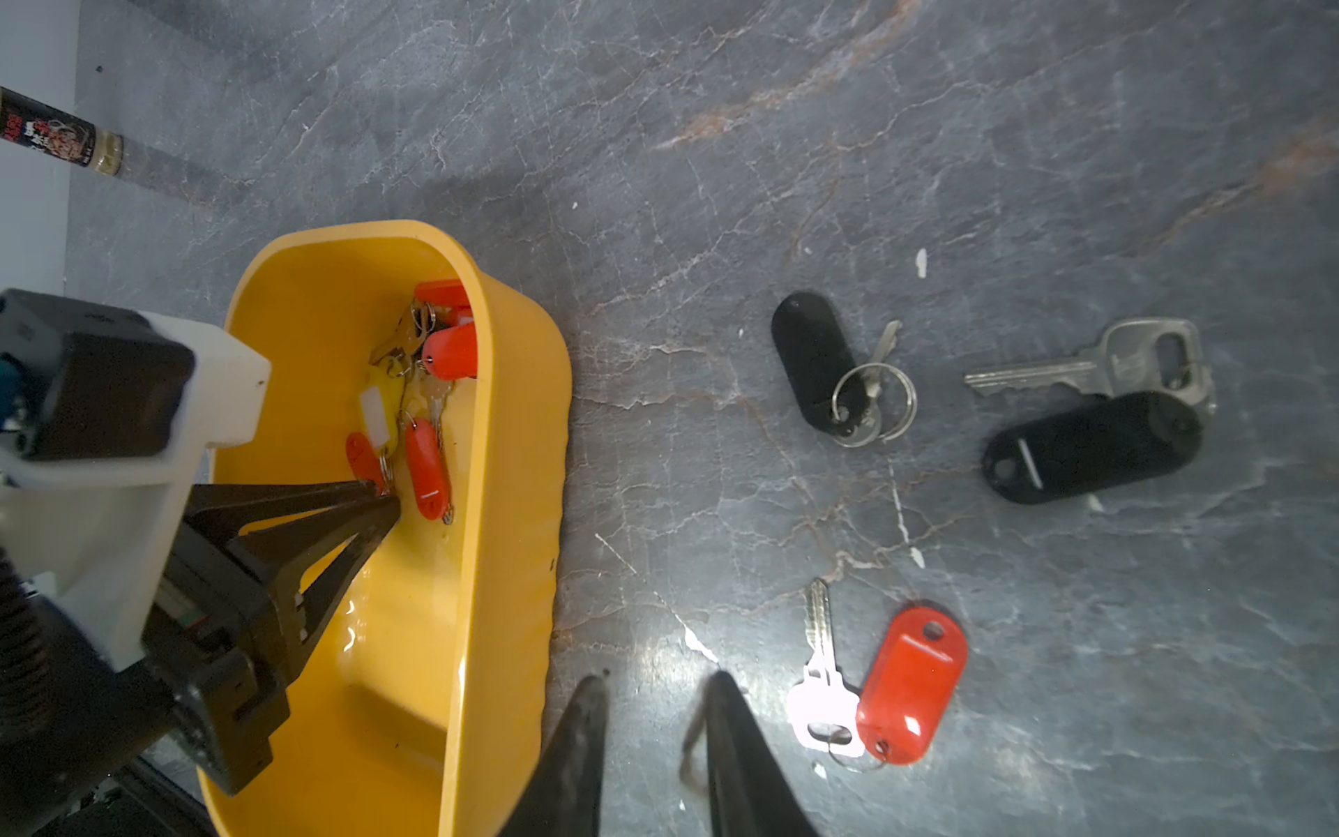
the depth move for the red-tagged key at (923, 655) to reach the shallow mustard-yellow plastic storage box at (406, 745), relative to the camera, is farther
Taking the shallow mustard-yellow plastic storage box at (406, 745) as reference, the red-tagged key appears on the right side in the photo.
